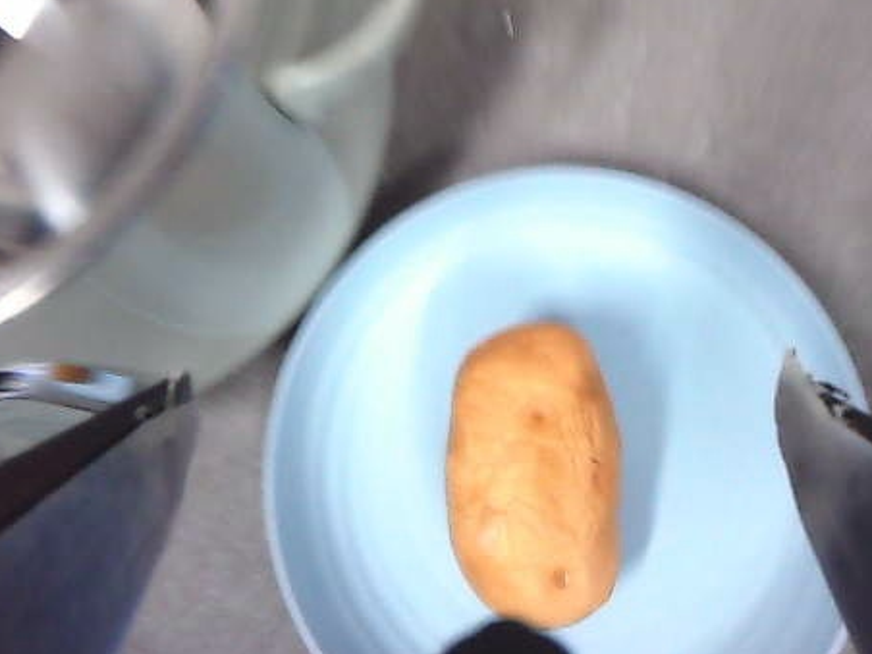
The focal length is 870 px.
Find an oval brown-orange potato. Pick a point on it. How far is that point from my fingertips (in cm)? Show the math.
Where the fingertips would meet: pixel (491, 396), depth ≈ 13.4 cm
Oval brown-orange potato: pixel (535, 448), depth ≈ 25.9 cm
Forward = object depth - fingertip depth = 25.9 - 13.4 = 12.5 cm
Right of the fingertips ≈ 1.3 cm
Down from the fingertips ≈ 4.0 cm
Straight-line distance = √(forward² + right² + down²) = √(12.5² + 1.3² + 4.0²) = 13.2 cm
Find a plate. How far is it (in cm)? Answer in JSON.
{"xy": [689, 307], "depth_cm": 31.1}
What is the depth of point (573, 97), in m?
0.347
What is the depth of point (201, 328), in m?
0.272
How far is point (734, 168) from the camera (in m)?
0.330
